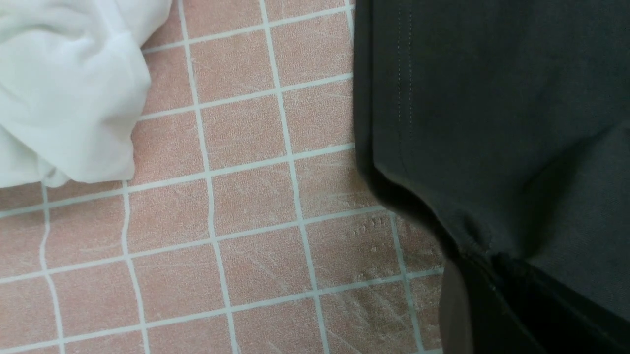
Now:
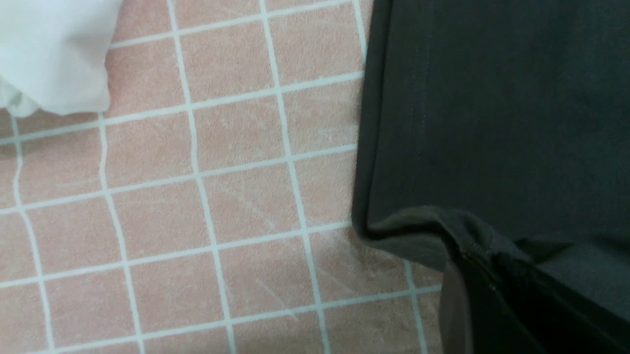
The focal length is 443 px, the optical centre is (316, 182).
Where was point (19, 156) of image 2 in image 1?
[47, 222]
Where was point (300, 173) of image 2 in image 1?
[312, 236]
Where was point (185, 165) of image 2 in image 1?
[202, 229]
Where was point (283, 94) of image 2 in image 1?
[295, 161]
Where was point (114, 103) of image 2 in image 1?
[138, 171]
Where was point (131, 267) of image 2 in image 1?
[148, 330]
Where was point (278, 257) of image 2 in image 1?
[291, 319]
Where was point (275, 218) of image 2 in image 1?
[288, 280]
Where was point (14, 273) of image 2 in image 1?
[35, 335]
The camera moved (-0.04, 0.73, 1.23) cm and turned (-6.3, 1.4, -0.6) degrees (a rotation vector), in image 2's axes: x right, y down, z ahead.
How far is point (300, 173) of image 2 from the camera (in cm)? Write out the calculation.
In image 1: (312, 236)
Lens distortion: small
With the camera's turn undone = (312, 236) rotated by (6.3, -1.4, 0.6) degrees = (301, 187)
Parallax in y = 187 - 173 = 14 px
Pixels from centre = 187 - 182 = 5 px
Depth = (focal length · move down - pixels from centre · move ahead) / parallax = (443 · 0.73 - 5 · 1.23) / 14 = (323.39 - 6.15) / 14 = 317.24 / 14 = 22.7 cm
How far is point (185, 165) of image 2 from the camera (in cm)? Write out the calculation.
In image 1: (202, 229)
Lens distortion: small
With the camera's turn undone = (202, 229) rotated by (6.3, -1.4, 0.6) degrees = (191, 179)
Parallax in y = 179 - 165 = 14 px
Pixels from centre = 179 - 182 = -3 px
Depth = (focal length · move down - pixels from centre · move ahead) / parallax = (443 · 0.73 - (-3) · 1.23) / 14 = (323.39 - (-3.69)) / 14 = 327.08 / 14 = 23.4 cm
